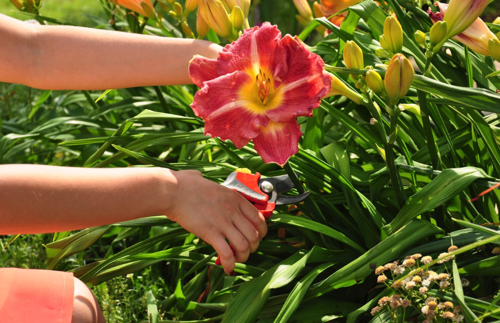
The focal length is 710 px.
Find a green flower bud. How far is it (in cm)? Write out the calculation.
Location: (398, 77)
Opposite edges: (392, 104), (402, 54)
Apparent size = √((402 - 392)² + (104 - 54)²) = 51 px
True size ≈ 5.4 cm
Depth = focal length × true size / apparent size = 710 × 5.4 / 51 = 75.2 cm
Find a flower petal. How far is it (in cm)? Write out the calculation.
Location: (300, 82)
Opposite edges: (292, 119), (306, 48)
Apparent size = √((306 - 292)² + (119 - 48)²) = 72 px
True size ≈ 8.0 cm
Depth = focal length × true size / apparent size = 710 × 8.0 / 72 = 78.9 cm
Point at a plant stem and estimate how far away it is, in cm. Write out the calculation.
Location: (391, 159)
Opposite edges: (391, 106), (399, 207)
Apparent size = √((399 - 391)² + (207 - 106)²) = 101 px
True size ≈ 12.1 cm
Depth = focal length × true size / apparent size = 710 × 12.1 / 101 = 85.1 cm
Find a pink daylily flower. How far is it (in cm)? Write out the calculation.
Location: (260, 91)
Opposite edges: (194, 111), (324, 70)
Apparent size = √((324 - 194)² + (111 - 70)²) = 136 px
True size ≈ 15.2 cm
Depth = focal length × true size / apparent size = 710 × 15.2 / 136 = 79.4 cm
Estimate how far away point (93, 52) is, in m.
0.965
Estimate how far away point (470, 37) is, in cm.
85.1
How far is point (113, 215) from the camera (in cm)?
80.1
